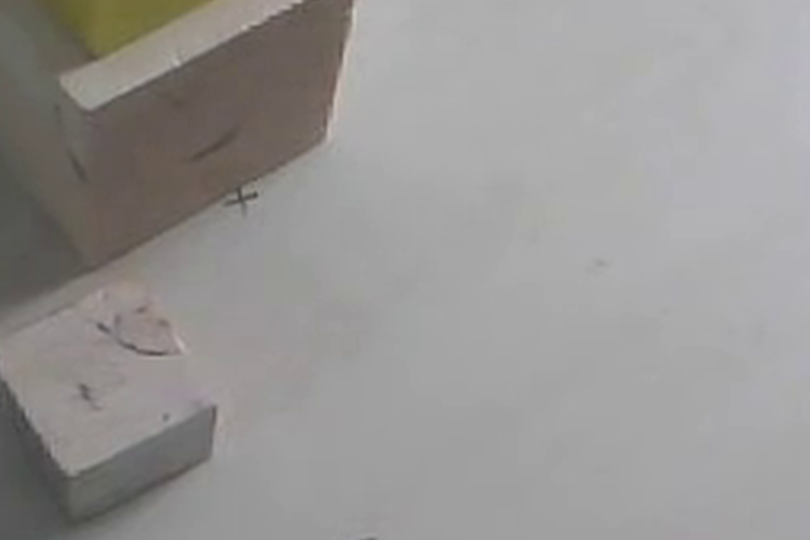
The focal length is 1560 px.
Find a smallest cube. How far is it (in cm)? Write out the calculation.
Location: (100, 382)
Opposite edges: (60, 312), (148, 488)
Size in pixels = sqrt((148 - 60)^2 + (488 - 312)^2) = 197 px
True size: about 4.9 cm
Depth = focal length * true size / size in pixels = 1560 * 4.9 / 197 = 38.8 cm
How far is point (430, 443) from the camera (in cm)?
42.8
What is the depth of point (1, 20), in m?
0.360
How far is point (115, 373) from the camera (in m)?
0.372
